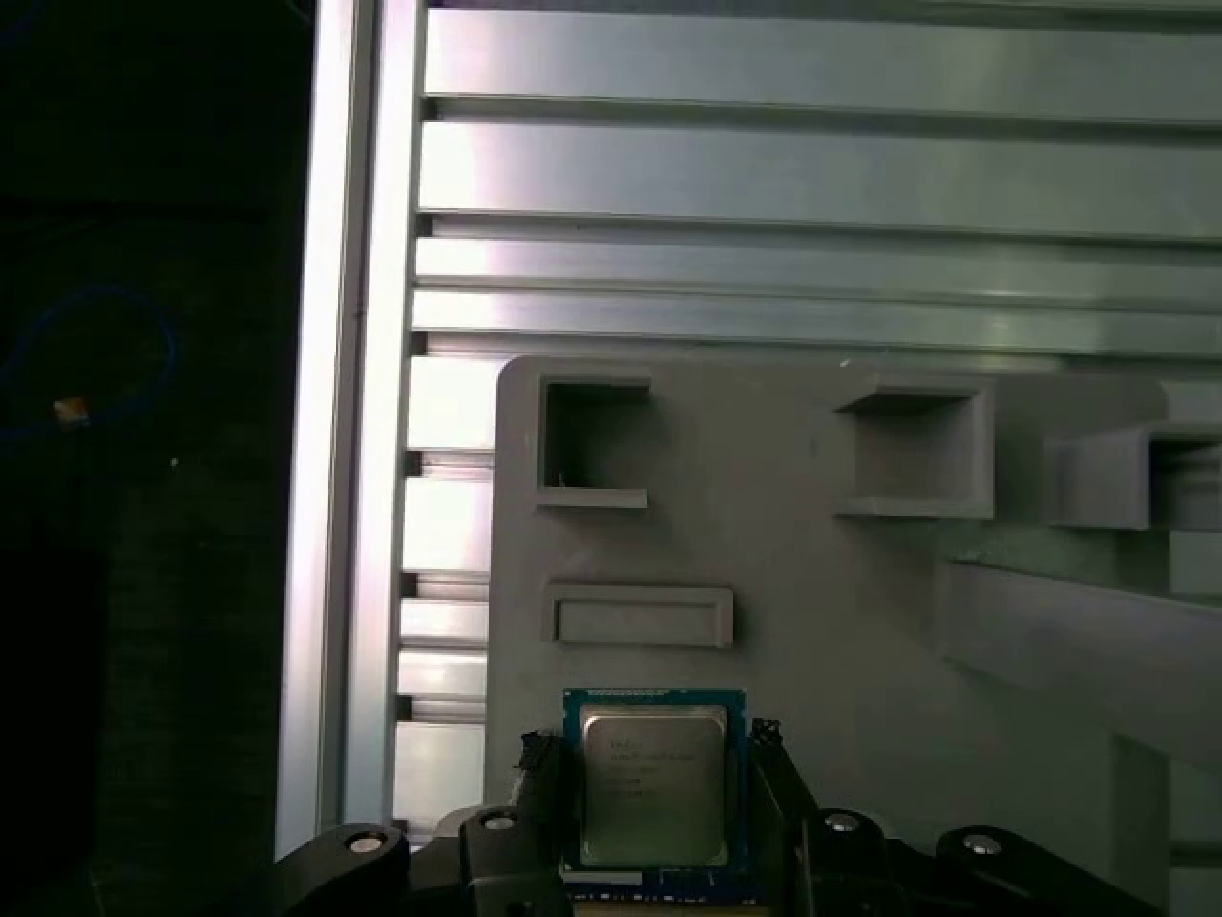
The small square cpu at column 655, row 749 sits 14 centimeters from the camera.
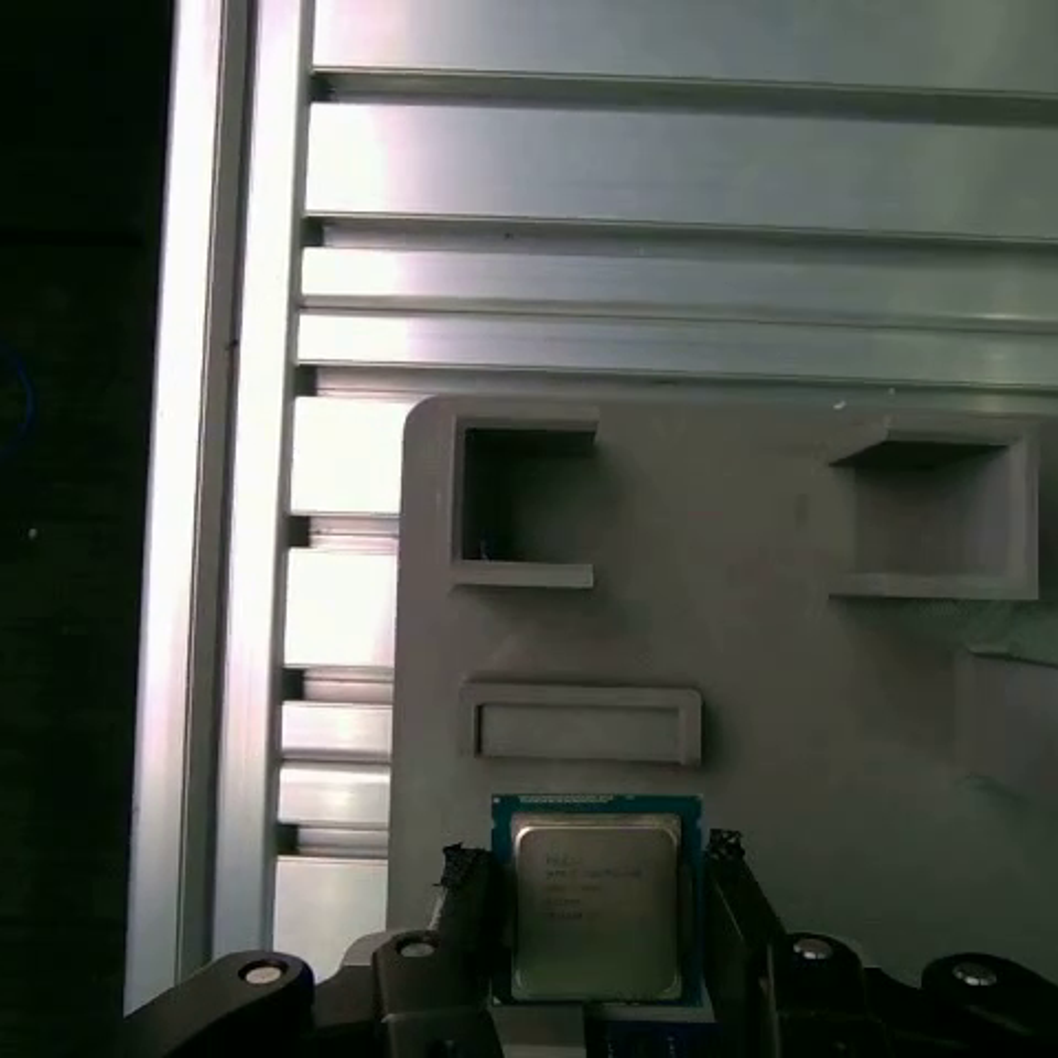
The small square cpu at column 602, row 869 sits 15 centimeters from the camera.
